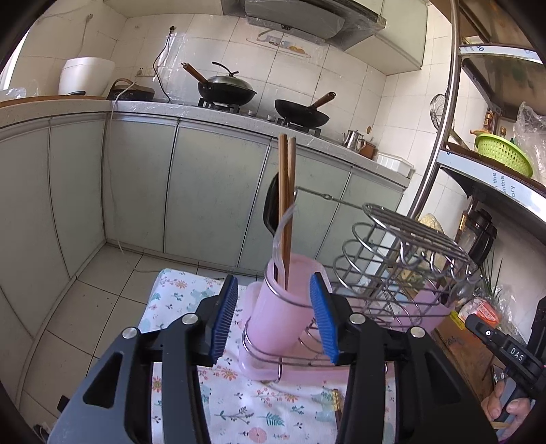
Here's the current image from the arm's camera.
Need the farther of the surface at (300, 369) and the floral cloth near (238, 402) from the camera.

Of the pair the surface at (300, 369) and the floral cloth near (238, 402), the one farther out is the surface at (300, 369).

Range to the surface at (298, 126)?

The surface at (298, 126) sits 40.9 inches from the camera.

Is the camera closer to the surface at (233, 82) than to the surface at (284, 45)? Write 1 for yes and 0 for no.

1

